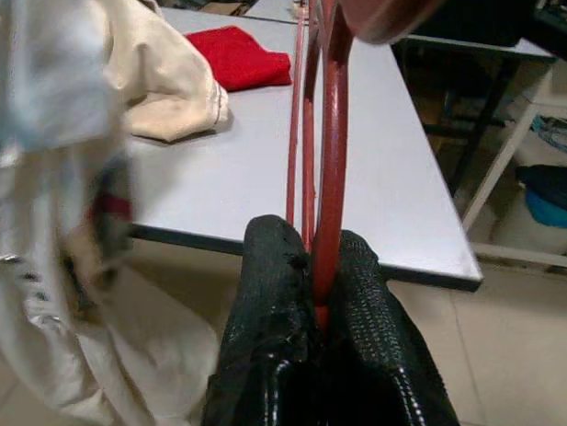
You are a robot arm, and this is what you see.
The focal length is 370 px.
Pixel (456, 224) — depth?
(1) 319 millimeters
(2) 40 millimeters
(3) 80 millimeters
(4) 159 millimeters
(1)
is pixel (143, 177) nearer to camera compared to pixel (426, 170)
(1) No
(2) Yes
(2)
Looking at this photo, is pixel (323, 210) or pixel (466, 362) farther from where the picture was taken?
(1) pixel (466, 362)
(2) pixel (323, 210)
(1)
